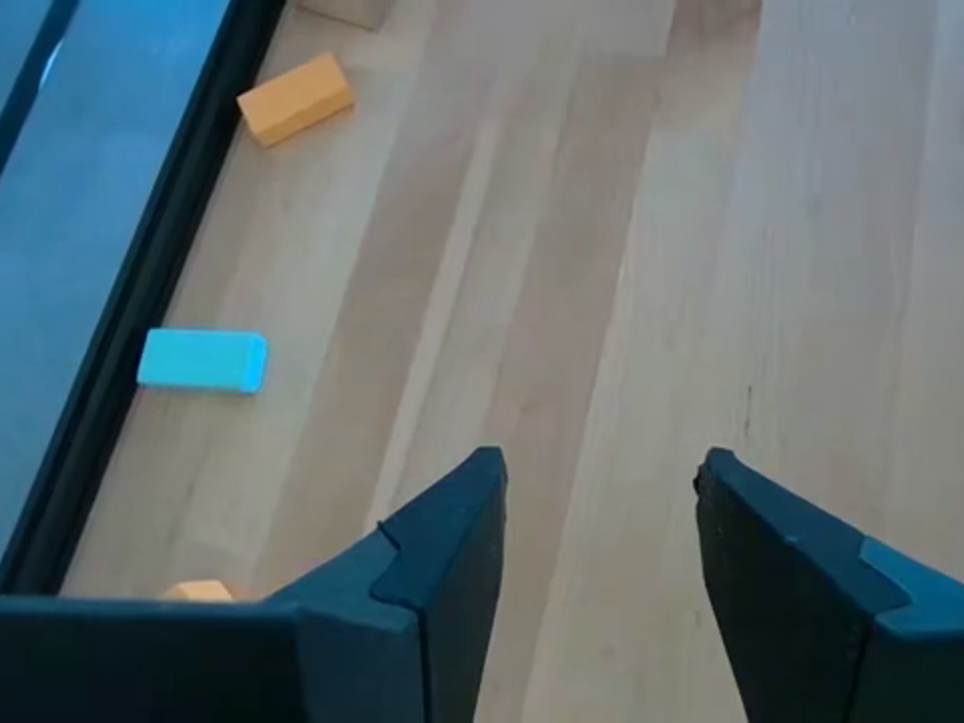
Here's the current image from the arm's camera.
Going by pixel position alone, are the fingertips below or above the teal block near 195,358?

below

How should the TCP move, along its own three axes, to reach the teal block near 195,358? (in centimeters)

left by 19.1 cm, down by 5.4 cm, forward by 22.1 cm

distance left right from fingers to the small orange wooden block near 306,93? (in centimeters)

left by 14.7 cm

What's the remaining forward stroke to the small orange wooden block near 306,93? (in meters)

0.309 m

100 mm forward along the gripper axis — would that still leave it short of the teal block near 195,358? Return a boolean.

true

